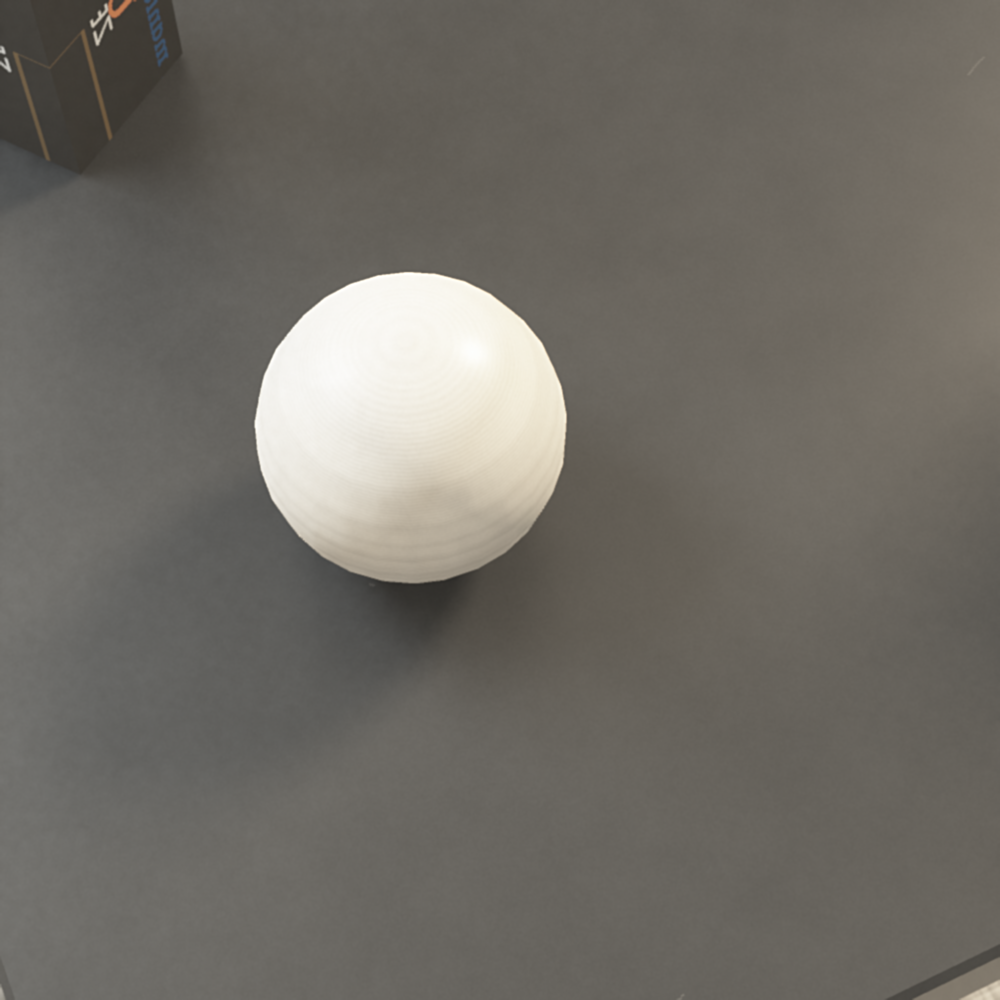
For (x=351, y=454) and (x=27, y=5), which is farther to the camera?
(x=27, y=5)

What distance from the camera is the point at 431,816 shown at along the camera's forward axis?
41.3 cm

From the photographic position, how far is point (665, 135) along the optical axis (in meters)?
0.506

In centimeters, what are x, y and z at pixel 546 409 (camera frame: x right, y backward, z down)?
(1.0, -40.5, -1.9)

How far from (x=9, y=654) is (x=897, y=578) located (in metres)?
0.199

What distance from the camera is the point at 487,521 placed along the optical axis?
1.314ft

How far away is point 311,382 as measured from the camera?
0.396 meters

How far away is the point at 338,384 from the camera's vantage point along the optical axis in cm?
39.2

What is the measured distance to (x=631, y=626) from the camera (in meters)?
0.435

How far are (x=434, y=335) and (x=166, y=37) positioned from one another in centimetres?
16.1

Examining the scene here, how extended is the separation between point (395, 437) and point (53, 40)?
0.147 metres

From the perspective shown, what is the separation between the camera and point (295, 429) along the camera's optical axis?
39.7 cm

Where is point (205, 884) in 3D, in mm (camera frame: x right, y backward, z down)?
(-61, -405, 80)

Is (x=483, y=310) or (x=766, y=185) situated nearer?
(x=483, y=310)

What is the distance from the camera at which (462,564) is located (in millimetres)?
409
